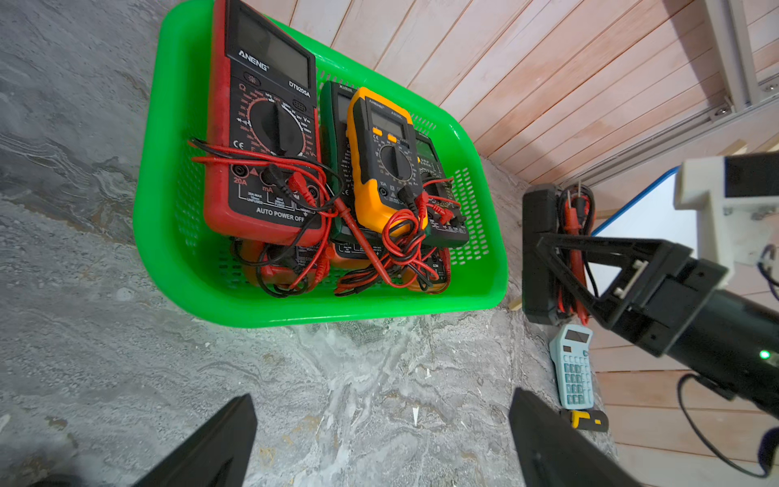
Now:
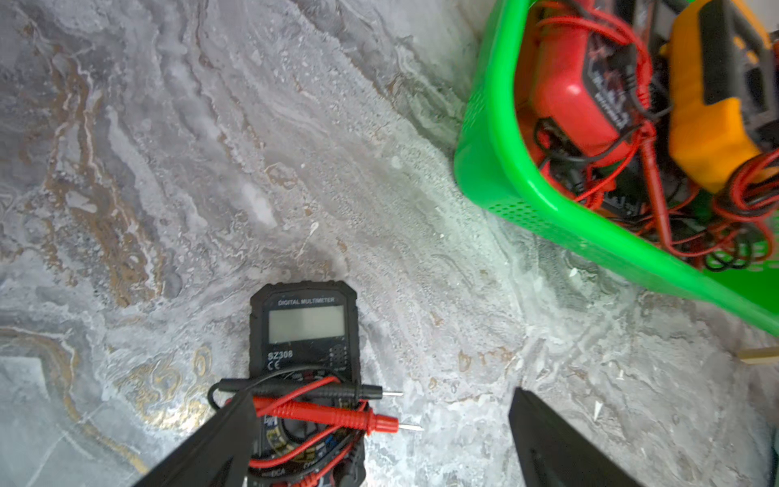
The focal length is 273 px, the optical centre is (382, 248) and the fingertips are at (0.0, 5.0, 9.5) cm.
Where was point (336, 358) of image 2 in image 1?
out of view
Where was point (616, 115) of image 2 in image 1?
[292, 213]
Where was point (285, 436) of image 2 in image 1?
out of view
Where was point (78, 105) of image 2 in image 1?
out of view
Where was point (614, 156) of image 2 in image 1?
[312, 239]
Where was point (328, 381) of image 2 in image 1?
out of view
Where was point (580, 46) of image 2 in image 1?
[222, 179]
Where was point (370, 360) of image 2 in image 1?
out of view
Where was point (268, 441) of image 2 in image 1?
out of view
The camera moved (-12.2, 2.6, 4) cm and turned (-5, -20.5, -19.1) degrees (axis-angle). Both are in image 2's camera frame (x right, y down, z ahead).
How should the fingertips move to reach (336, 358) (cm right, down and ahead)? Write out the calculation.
Match in image 1: out of view, so can't triangulate
Depth by eye ≈ 16.9 cm
Right of the camera ≈ -2.9 cm
Down from the camera ≈ 6.3 cm
From the fingertips = (right, down, depth) - fingertips = (-2.9, 6.3, 16.9) - (0.0, 5.0, 9.5) = (-2.9, 1.3, 7.4) cm
If I closed now, would that point be between the fingertips? no
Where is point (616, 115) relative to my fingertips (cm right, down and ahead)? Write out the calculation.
Match in image 1: (292, 213)
Lens distortion: small
With the camera's turn undone = (292, 213) rotated by (5, 20.5, 19.1) degrees = (410, 180)
Disparity in x = 410 - 616 = -206 px
Pixels from centre = 410 - 382 = 28 px
Depth = (focal length × move right - pixels from centre × move ahead) / disparity = (273 × (-12.2) - 28 × 4) / (-206) = (-3330.6 - 112) / (-206) = -3442.6 / (-206) = 16.7 cm
Right of the camera ≈ 14.3 cm
Down from the camera ≈ -7.7 cm
From the fingertips = (right, down, depth) - fingertips = (14.3, -7.7, 16.7) - (0.0, 5.0, 9.5) = (14.3, -12.7, 7.2) cm
If I closed now, would that point be between the fingertips? no
